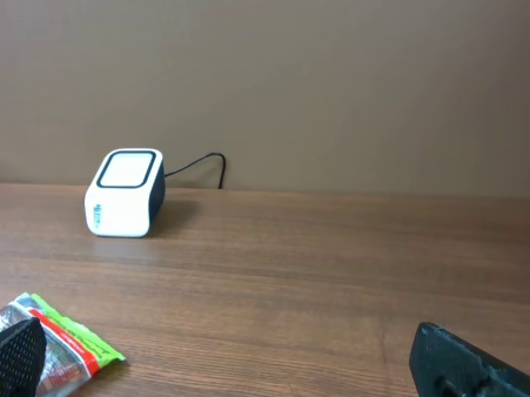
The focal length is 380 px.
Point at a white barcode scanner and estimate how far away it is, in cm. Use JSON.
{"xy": [126, 193], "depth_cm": 49.7}
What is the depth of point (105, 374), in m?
0.31
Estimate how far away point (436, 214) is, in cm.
53.7
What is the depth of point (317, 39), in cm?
52.3
